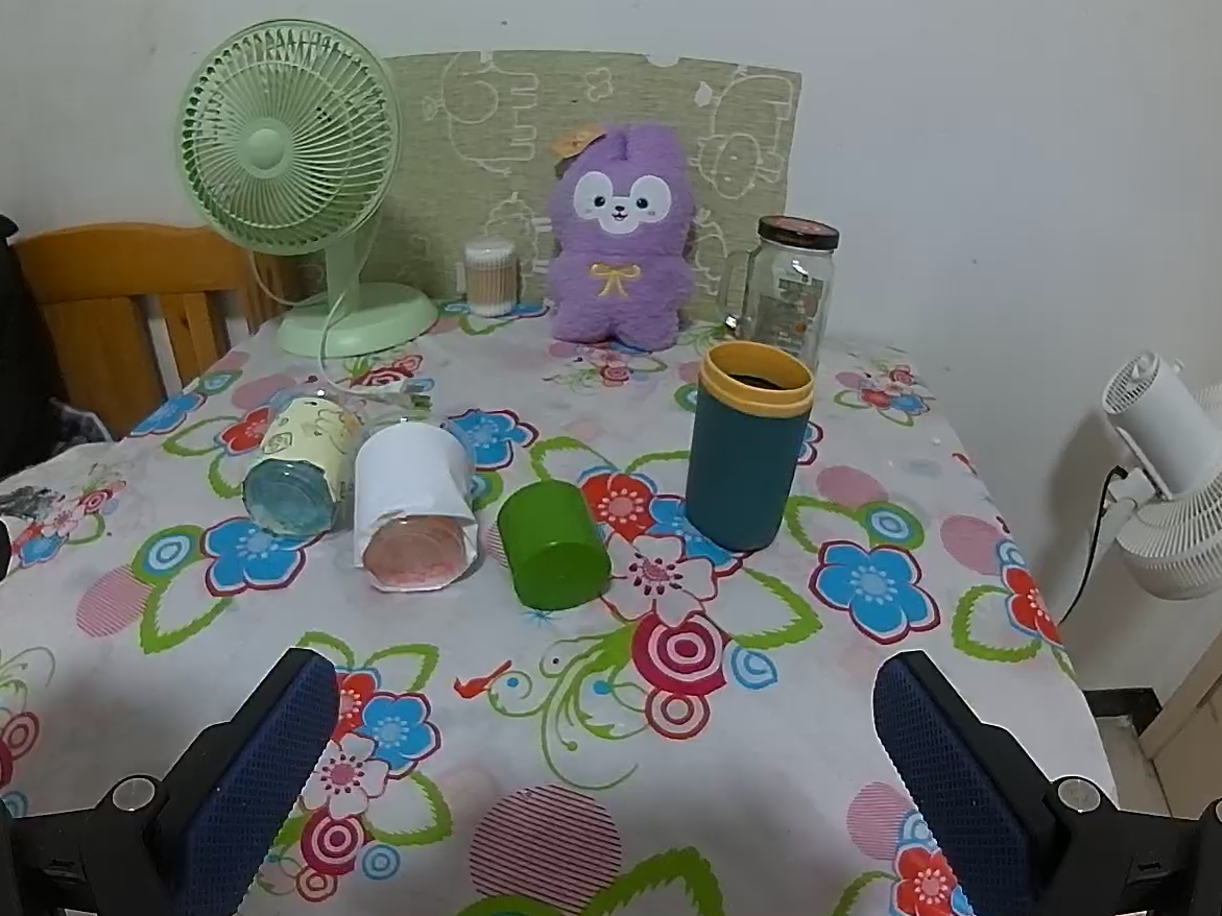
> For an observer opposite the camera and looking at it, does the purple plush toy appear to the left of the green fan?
Yes.
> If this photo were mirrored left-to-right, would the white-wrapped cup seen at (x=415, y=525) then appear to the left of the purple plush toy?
No.
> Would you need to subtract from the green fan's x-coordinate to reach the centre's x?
No.
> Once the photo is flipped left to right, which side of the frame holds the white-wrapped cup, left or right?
Right.
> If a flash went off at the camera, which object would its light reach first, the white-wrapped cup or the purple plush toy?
The white-wrapped cup.
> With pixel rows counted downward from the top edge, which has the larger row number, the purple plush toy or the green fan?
The purple plush toy.
